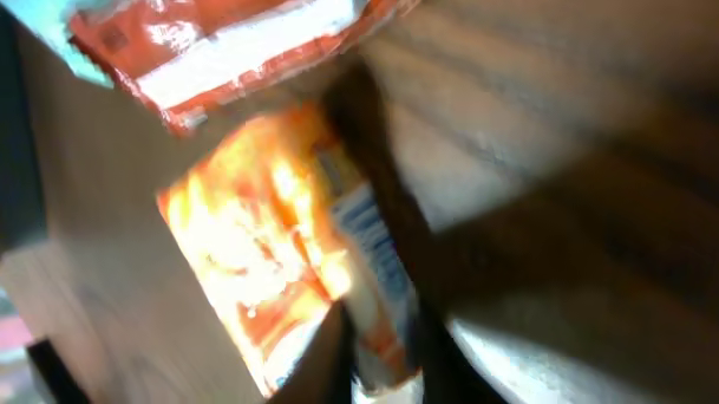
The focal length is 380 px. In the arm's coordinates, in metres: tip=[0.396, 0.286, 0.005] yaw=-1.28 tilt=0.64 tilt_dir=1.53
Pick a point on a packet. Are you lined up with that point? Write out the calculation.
Packet: pixel (272, 215)
Where the gripper would land if lowered straight down: (403, 306)
Gap right in the image ≈ -0.018 m
Gap up in the image ≈ 0.029 m
Image right, in the arm's axes = (cos(yaw), sin(yaw)) = (cos(-1.28), sin(-1.28)) = (0.287, -0.958)
Image up, in the arm's axes = (-sin(yaw), cos(yaw)) = (0.958, 0.287)
Move = gap right × image right + gap up × image up = -0.018 × (0.287, -0.958) + 0.029 × (0.958, 0.287) = (0.023, 0.026) m
Goal = tip + move = (0.396, 0.286) + (0.023, 0.026) = (0.419, 0.312) m
Length of the move = √(0.023² + 0.026²) = 0.035 m
Lined up (within 0.02 m)? 0.035 ≥ 0.02, so no
